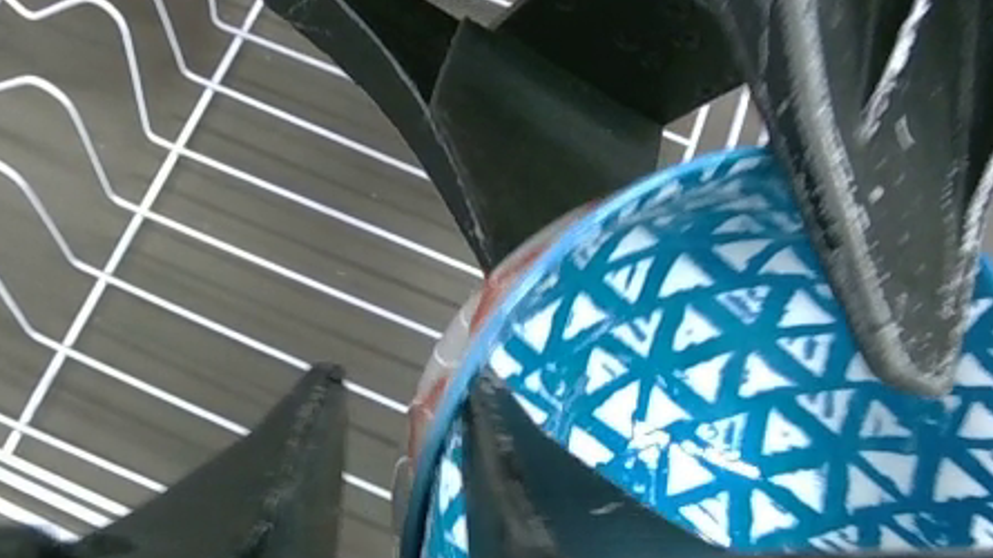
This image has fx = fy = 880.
> How much do the fingers need to go left or right to get in line with the blue bowl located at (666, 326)?
Best guess: 0.054 metres right.
> Approach-axis distance from fingertips to the blue bowl, please.
About 0.025 metres, forward only.
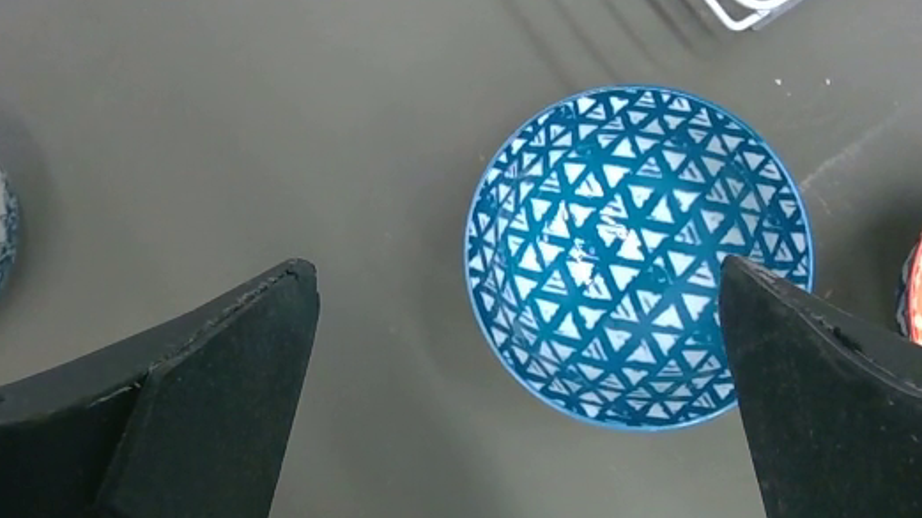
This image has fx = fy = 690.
> How much do the fingers need to go left or right to get in line with the blue bowl located at (609, 213)?
Best guess: 0.039 metres right.
> Approach-axis distance from fingertips to the blue bowl located at (609, 213), please.
About 0.092 metres, forward only.
